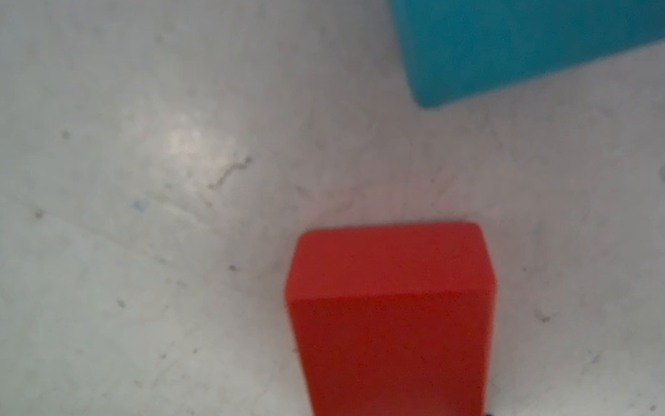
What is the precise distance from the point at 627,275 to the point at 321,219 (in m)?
0.059

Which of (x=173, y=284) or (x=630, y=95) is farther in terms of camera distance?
(x=173, y=284)

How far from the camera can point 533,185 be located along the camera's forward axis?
6.4cm

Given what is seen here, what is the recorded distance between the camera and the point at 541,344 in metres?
0.083

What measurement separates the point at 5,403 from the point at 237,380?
4.5 cm

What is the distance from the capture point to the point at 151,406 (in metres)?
0.095

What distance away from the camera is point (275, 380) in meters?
0.090

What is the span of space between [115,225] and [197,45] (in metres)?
0.031

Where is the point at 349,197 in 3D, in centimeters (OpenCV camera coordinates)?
(0.3, -0.2, 6.6)

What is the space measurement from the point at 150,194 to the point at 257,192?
0.016 m

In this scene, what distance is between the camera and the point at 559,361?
8.6cm

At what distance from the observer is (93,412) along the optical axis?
9.6cm

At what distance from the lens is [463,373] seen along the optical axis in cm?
6.3

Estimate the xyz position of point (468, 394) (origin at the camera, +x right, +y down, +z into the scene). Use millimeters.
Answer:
(22, 28, 66)

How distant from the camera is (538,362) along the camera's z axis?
0.086 m

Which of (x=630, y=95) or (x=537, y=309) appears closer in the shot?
(x=630, y=95)

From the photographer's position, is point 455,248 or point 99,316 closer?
point 455,248

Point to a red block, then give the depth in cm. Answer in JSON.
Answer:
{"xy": [392, 339], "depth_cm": 6.1}
